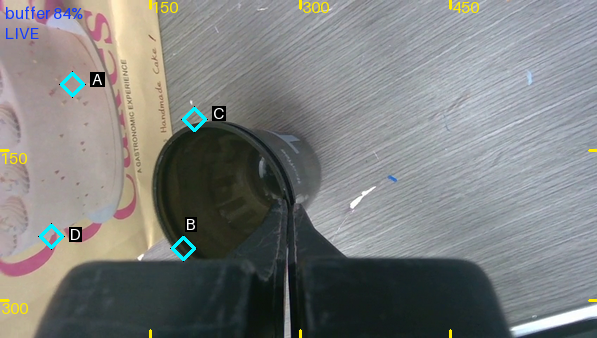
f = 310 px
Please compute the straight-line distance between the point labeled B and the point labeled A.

~0.112 meters

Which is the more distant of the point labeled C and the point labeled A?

The farther one is the point labeled C.

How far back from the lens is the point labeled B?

Maybe 0.177 meters.

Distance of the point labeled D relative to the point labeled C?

0.140 meters

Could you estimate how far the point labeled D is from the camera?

The camera is 0.156 meters from the point labeled D.

